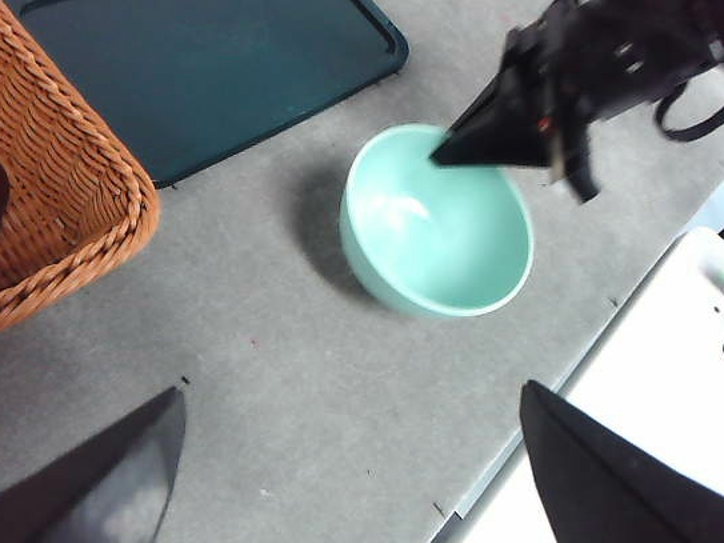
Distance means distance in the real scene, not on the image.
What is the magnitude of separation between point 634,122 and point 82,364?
0.520 metres

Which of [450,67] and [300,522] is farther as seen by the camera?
[450,67]

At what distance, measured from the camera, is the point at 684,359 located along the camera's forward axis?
0.465 meters

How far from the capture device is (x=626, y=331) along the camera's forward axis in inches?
18.02

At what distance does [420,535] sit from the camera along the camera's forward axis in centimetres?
34.0

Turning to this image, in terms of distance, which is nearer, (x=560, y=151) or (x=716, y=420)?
(x=560, y=151)

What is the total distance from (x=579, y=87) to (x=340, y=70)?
0.203 metres

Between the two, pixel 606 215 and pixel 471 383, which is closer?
pixel 471 383

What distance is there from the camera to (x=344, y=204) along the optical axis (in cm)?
34.9

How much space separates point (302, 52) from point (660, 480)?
0.432 m

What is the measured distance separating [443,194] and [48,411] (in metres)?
0.266

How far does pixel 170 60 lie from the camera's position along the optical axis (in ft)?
1.350

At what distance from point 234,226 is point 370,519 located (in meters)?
0.189

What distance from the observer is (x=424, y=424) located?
1.208ft

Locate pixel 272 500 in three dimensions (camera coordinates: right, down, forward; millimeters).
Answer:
(-47, 120, 319)

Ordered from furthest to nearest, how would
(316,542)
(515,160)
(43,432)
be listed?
(515,160)
(316,542)
(43,432)

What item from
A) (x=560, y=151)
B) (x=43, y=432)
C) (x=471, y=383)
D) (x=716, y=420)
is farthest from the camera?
(x=716, y=420)

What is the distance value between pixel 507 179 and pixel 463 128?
0.044 metres

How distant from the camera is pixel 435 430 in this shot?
369mm

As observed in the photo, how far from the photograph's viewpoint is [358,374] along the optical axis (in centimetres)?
36.7

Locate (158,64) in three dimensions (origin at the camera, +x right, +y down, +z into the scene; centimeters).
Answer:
(-13.8, -14.0, 40.7)

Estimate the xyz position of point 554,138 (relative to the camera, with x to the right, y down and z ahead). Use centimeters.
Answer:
(10.8, -7.5, 34.0)

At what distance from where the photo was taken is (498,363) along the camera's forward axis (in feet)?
1.333
